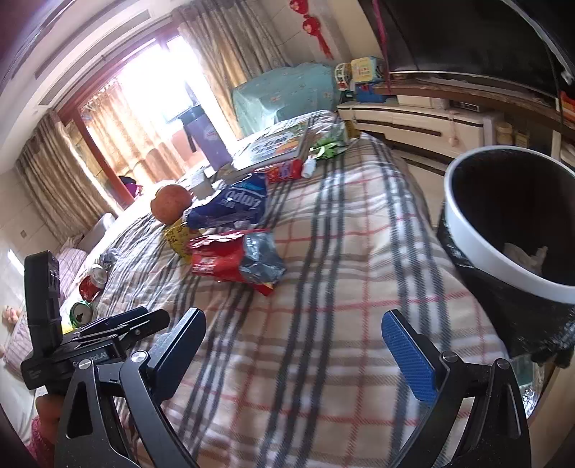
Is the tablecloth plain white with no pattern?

No, it has a patterned print.

Give the depth of the surface at (311,415) relative to the camera. No need to be exact.

Around 4 inches.

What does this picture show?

A tilted view of a table or bed-like surface under a striped, patterned cloth, with crumpled red and blue items and other small things on it, a large black tub to the right, and curtained windows behind.

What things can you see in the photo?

A patterned cloth, crumpled red and blue items, a yellow item, a round brownish-orange object, a black tub with a white rim, curtains, a window, and black gripper parts.

